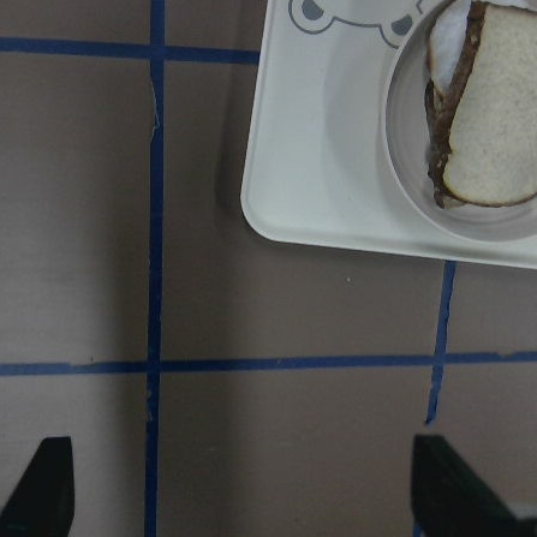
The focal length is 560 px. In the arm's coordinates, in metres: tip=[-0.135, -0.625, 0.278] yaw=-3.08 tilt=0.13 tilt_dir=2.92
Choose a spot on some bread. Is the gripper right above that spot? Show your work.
Bread: at (501, 119)
Spot straight below the gripper: (169, 274)
Gap right in the image ≈ 0.232 m
Gap up in the image ≈ 0.109 m
Image right, in the arm's axes = (cos(yaw), sin(yaw)) = (cos(-3.08), sin(-3.08)) = (-0.998, -0.062)
Image up, in the arm's axes = (-sin(yaw), cos(yaw)) = (0.062, -0.998)
Move = gap right * image right + gap up * image up = 0.232 * (-0.998, -0.062) + 0.109 * (0.062, -0.998) = (-0.225, -0.123) m
New position = tip + move = (-0.135, -0.625) + (-0.225, -0.123) = (-0.360, -0.748) m
Distance to move = sqrt((-0.225)^2 + (-0.123)^2) = 0.256 m
Lined up (within 0.02 m)? 0.256 >= 0.02, so no
